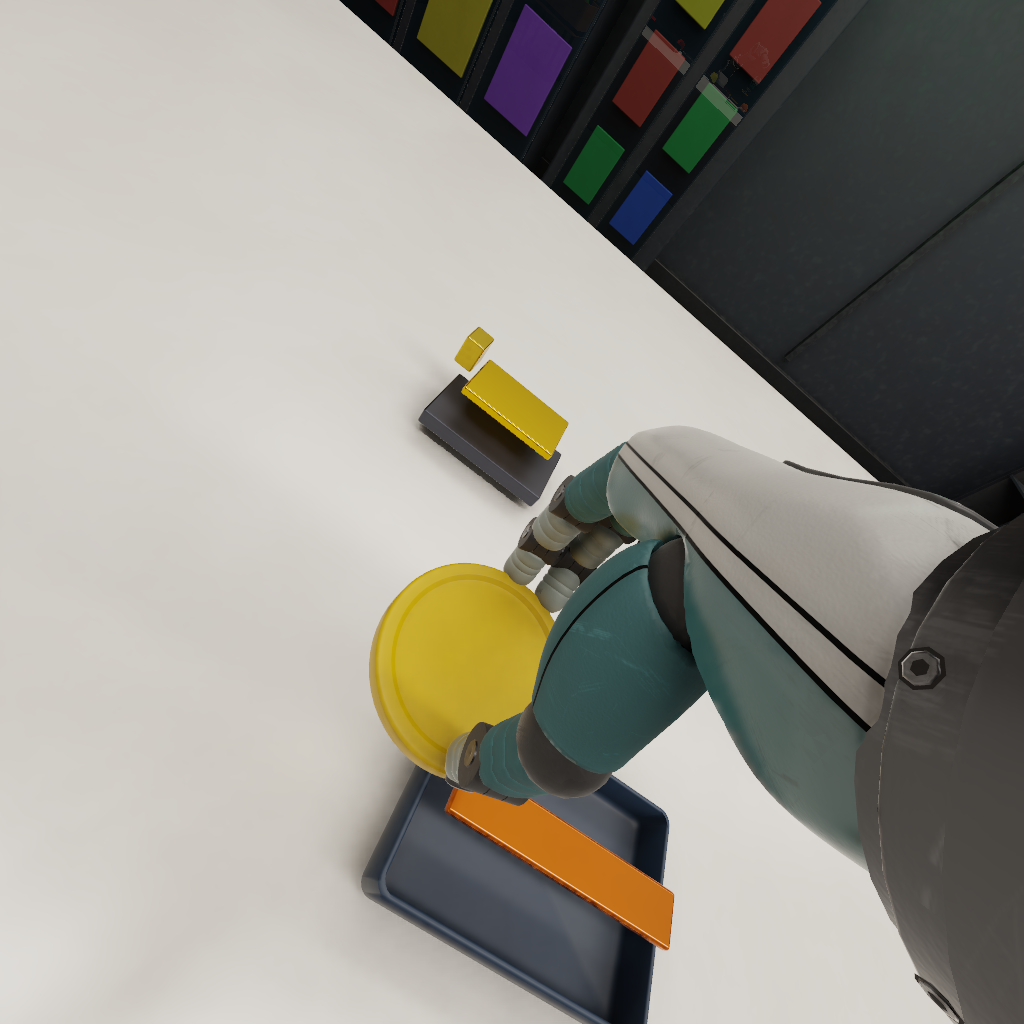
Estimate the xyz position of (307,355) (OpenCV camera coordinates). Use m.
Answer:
(-0.163, -0.125, 0.399)

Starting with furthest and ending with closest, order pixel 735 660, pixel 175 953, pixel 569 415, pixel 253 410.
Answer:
pixel 569 415 > pixel 253 410 > pixel 175 953 > pixel 735 660

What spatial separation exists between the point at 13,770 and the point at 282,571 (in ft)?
0.446

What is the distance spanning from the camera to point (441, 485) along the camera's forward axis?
0.403 m

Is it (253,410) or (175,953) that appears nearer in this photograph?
(175,953)

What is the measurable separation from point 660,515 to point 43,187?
1.623 feet

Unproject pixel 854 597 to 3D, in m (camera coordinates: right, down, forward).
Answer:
(0.039, 0.010, 0.056)

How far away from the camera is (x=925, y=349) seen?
3.461m

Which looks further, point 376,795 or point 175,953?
point 376,795

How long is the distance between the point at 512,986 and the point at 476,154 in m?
0.985

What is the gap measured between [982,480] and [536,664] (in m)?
5.163

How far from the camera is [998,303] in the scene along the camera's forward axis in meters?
3.176

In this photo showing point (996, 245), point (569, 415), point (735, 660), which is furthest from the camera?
point (996, 245)

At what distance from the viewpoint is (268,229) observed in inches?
17.81

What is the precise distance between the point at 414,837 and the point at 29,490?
10.49 inches

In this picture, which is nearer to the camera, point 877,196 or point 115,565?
point 115,565

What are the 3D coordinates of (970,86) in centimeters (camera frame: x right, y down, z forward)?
(243.7, -226.1, 266.2)

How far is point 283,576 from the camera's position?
300 mm

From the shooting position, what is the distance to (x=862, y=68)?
108.41 inches

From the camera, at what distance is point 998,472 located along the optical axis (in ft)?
12.429

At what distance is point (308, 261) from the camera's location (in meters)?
0.458

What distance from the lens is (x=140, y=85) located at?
0.462 meters

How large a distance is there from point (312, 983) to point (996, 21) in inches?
169.60
